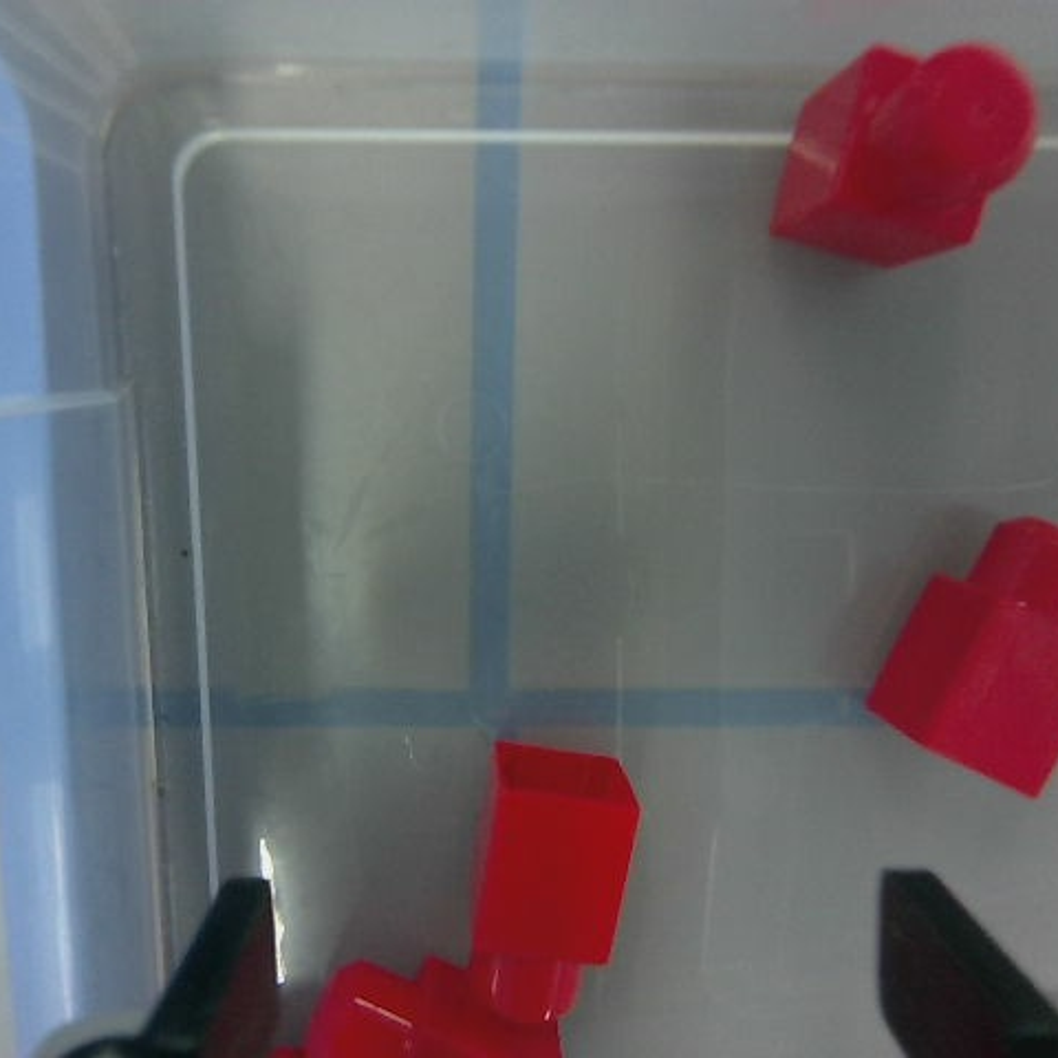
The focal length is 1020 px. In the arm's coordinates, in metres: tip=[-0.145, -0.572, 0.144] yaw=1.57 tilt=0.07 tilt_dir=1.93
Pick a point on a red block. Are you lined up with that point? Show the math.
Red block: pixel (554, 849)
Spot straight below the gripper: (510, 698)
Gap right in the image: about 0.007 m
Gap up in the image: about -0.028 m
Image right, in the arm's axes = (cos(yaw), sin(yaw)) = (cos(1.57), sin(1.57)) = (0.001, 1.000)
Image up, in the arm's axes = (-sin(yaw), cos(yaw)) = (-1.000, 0.001)
Move = gap right * image right + gap up * image up = 0.007 * (0.001, 1.000) + (-0.028) * (-1.000, 0.001) = (0.028, 0.007) m
Target = tip + move = (-0.145, -0.572) + (0.028, 0.007) = (-0.117, -0.565) m
Length of the move = sqrt(0.028^2 + 0.007^2) = 0.029 m
Lined up (within 0.02 m)? 0.029 >= 0.02, so no
